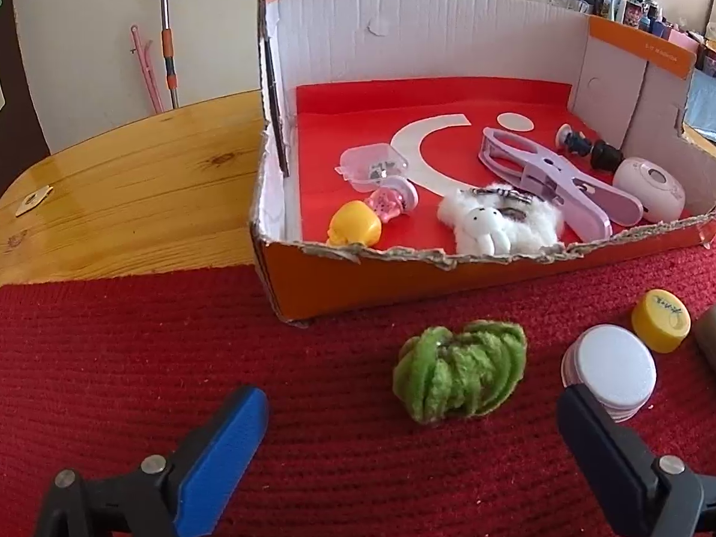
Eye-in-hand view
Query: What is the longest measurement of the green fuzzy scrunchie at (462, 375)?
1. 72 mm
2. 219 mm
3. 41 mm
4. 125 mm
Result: 3
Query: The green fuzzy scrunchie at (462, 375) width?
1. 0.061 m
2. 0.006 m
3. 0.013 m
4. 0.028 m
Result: 4
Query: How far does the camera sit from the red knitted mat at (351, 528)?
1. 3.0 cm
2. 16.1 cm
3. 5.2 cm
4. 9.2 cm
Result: 4
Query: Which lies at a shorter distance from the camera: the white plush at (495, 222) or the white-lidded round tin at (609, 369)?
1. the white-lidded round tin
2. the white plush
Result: 1
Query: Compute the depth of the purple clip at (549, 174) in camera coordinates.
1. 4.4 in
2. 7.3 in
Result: 2
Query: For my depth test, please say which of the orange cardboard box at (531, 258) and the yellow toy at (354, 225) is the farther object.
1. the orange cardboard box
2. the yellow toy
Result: 2
